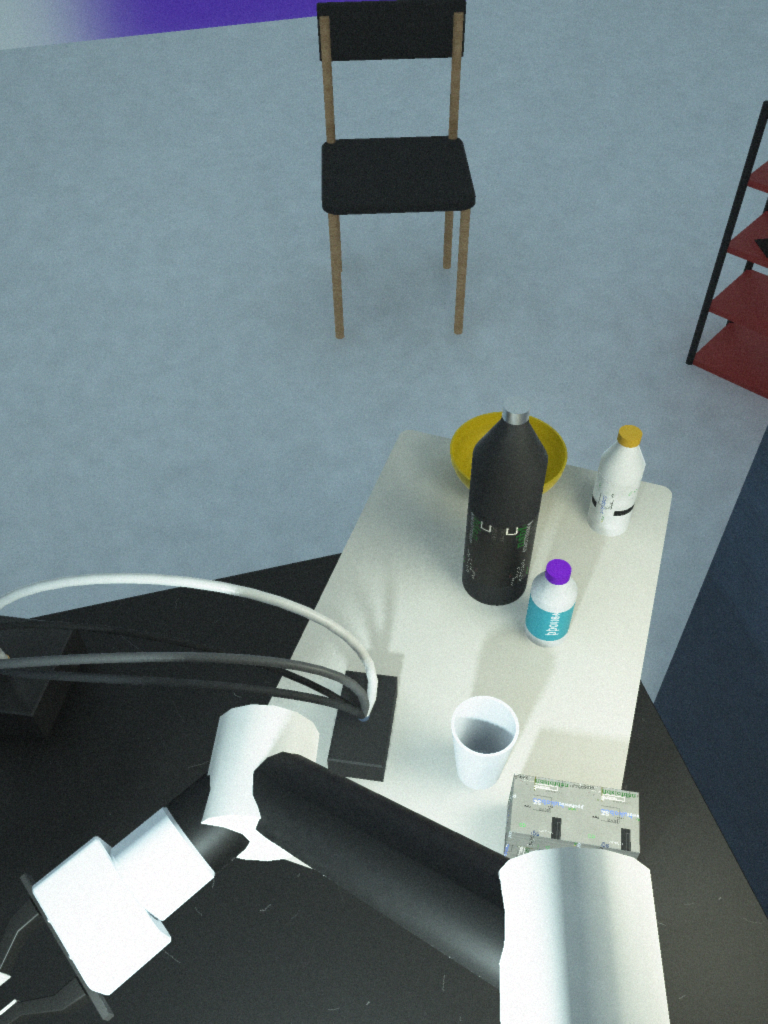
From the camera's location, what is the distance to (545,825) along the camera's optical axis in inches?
35.66

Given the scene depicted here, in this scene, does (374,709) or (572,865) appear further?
(374,709)

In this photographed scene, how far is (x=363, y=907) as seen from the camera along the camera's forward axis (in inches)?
36.50

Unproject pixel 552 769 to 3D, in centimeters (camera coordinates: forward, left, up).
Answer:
(102.8, -19.4, -29.6)

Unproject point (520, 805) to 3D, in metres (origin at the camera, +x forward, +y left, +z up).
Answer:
(0.920, -0.141, -0.302)

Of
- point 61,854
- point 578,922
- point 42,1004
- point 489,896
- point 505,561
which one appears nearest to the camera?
point 578,922

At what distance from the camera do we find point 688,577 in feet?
7.17

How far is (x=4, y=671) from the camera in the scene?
38.66 inches

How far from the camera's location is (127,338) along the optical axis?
2.87m

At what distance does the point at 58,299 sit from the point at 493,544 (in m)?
2.41

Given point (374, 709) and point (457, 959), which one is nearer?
point (457, 959)

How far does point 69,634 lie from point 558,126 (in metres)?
3.50

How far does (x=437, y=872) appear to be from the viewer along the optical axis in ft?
1.82

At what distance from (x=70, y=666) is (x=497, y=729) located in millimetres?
526

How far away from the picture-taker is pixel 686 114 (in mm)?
3925

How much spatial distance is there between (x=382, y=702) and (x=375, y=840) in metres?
0.45

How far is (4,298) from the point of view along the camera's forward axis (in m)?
3.02
